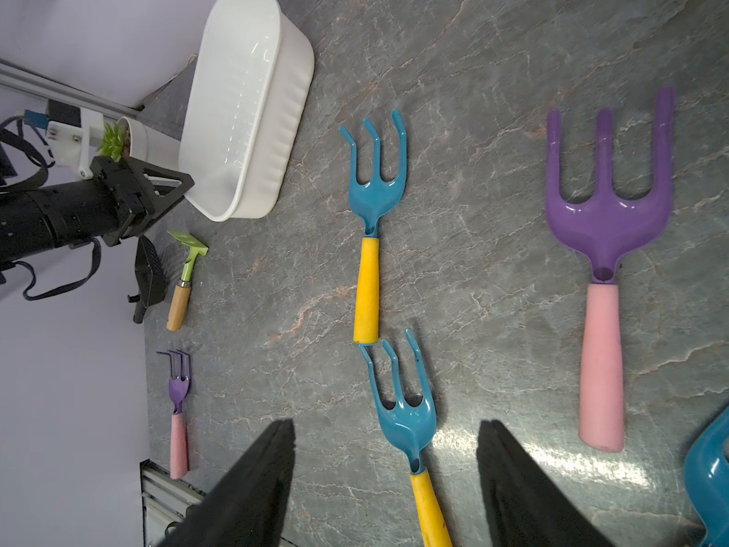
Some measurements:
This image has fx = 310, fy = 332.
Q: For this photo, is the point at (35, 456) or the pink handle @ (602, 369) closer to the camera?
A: pink handle @ (602, 369)
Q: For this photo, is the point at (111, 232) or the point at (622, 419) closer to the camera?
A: point at (622, 419)
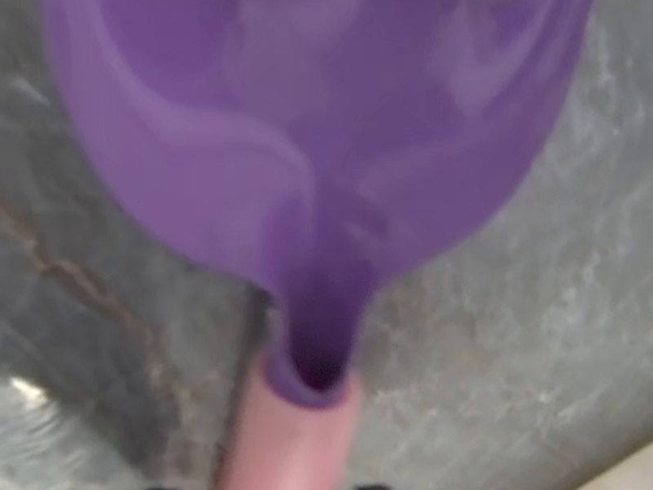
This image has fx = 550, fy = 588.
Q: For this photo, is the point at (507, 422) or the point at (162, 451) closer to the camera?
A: point at (162, 451)
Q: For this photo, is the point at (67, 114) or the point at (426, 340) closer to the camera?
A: point at (67, 114)
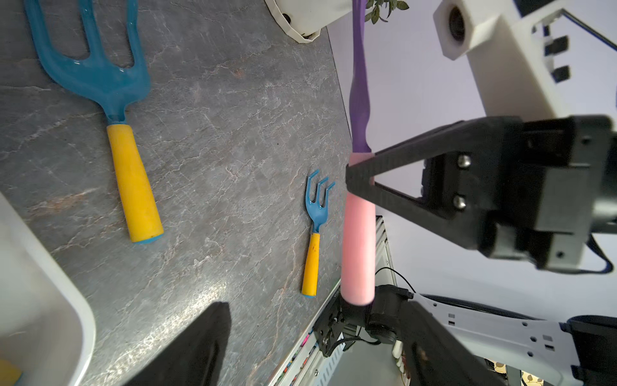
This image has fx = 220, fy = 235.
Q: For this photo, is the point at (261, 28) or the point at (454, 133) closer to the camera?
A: point at (454, 133)
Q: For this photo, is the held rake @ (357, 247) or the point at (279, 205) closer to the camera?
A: held rake @ (357, 247)
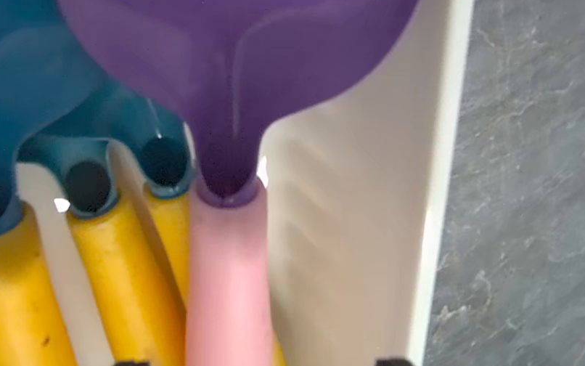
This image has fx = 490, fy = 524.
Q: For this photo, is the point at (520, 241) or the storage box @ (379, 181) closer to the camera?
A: storage box @ (379, 181)
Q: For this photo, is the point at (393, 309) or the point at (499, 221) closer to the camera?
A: point at (393, 309)
